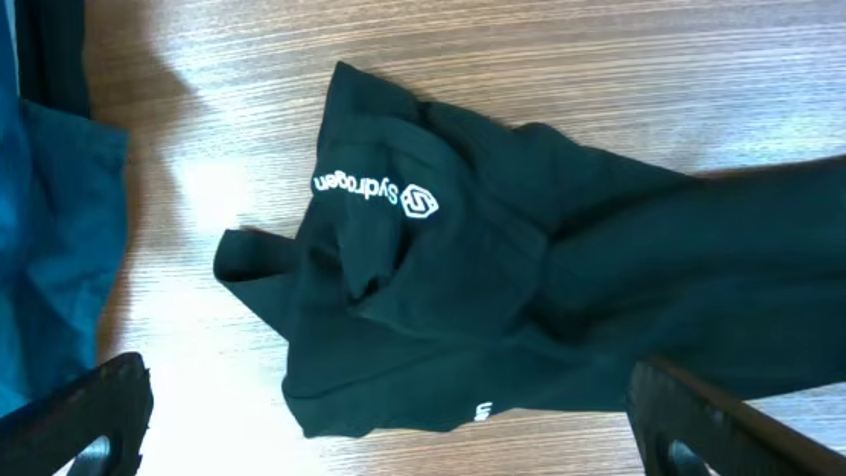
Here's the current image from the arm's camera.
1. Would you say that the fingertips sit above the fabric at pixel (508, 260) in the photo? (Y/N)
N
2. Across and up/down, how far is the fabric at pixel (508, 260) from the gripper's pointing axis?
right by 0.066 m, down by 0.081 m
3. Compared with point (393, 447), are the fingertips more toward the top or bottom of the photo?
top
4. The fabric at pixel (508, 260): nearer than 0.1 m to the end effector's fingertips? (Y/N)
N
